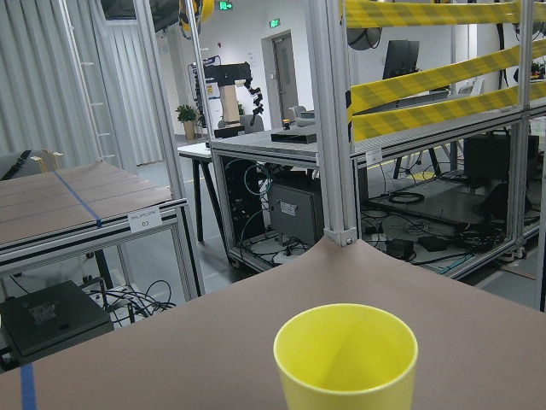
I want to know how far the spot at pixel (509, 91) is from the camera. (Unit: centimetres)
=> 199.9 cm
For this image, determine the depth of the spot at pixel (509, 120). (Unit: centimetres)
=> 195.1 cm
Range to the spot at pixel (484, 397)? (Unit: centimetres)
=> 28.6 cm
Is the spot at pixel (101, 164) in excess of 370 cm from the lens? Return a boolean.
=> false
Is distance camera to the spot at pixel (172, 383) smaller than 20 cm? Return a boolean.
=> false
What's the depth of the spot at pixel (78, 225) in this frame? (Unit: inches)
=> 37.7 in
